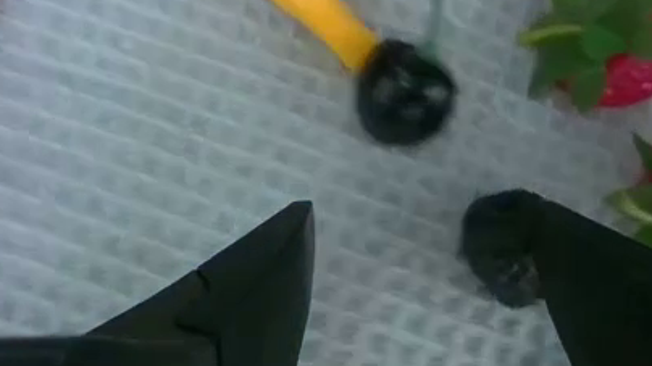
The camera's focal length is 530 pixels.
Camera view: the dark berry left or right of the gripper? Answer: Right
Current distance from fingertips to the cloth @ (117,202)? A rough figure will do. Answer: 7 centimeters
